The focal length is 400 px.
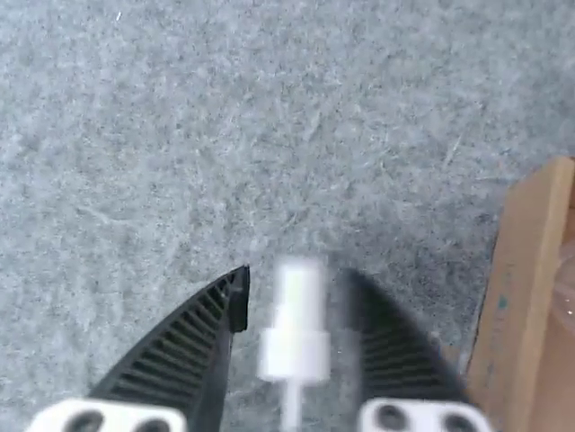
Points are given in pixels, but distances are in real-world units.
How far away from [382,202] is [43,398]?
0.600 ft

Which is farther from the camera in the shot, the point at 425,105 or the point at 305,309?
the point at 425,105

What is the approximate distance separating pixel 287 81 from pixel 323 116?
2.6cm

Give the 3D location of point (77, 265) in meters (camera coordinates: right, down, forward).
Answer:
(-0.106, 0.024, 0.198)

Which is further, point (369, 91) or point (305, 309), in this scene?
point (369, 91)

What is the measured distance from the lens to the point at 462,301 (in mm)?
171

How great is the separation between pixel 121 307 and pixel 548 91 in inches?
8.53

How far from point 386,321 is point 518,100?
0.428 feet

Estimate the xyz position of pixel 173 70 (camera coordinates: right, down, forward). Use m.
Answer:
(-0.063, -0.076, 0.212)

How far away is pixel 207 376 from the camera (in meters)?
0.087

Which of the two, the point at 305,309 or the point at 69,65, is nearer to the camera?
the point at 305,309

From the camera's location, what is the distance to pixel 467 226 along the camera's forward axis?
0.176 m

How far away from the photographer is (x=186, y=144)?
0.664ft

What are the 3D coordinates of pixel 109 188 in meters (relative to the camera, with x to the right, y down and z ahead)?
(-0.094, -0.014, 0.205)

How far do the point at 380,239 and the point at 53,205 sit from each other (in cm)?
16.5

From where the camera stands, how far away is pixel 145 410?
75 millimetres

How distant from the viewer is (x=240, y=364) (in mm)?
177

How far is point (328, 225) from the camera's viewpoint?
0.605ft

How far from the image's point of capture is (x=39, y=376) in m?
0.192

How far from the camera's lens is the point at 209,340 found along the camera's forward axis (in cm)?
9.6
